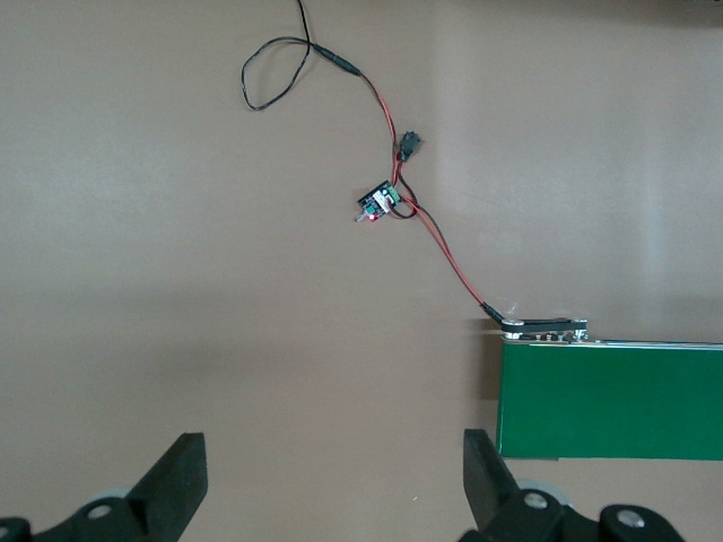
### Tell me the distance from the viewpoint to the small circuit board at (377, 203). Use a full sentence.
The z-distance from the camera to the small circuit board at (377, 203) is 58 cm.

### Guess how far point (22, 128) is from the lens. Use a full sentence.
The distance from the camera to point (22, 128) is 57 cm.

### How far into the scene is point (512, 299), counting from the camera? Use a full sentence.
Looking through the camera, point (512, 299) is about 61 cm away.

### Camera-to-point (51, 455) range? Use a full sentence.
The camera is separated from point (51, 455) by 62 cm.

### Point (566, 359) to the small circuit board at (377, 203), how far? Use a full sentence.
Point (566, 359) and the small circuit board at (377, 203) sit about 31 cm from each other.

### Depth to point (697, 227), please. Use a full sentence.
The z-distance from the camera to point (697, 227) is 61 cm.

### From where this photo was taken, how far away is point (66, 300)? Use a full sentence.
Relative to the camera, point (66, 300) sits at a depth of 60 cm.

